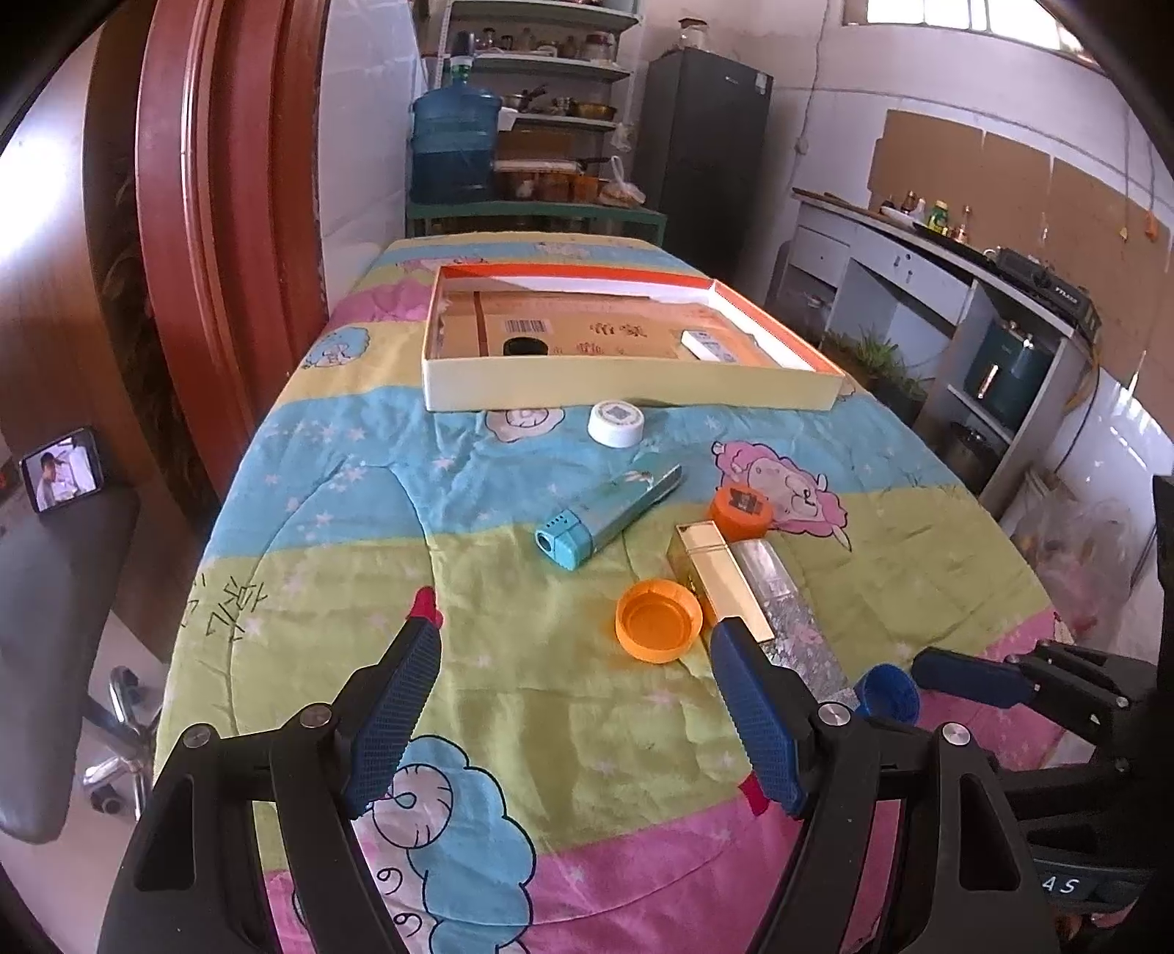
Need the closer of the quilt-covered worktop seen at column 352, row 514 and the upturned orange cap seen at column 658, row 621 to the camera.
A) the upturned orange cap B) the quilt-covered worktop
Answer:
A
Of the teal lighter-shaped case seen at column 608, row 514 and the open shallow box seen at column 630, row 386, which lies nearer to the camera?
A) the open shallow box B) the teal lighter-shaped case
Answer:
B
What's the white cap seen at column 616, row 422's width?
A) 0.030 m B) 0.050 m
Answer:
A
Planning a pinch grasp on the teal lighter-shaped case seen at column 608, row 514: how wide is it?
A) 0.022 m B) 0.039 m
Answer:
A
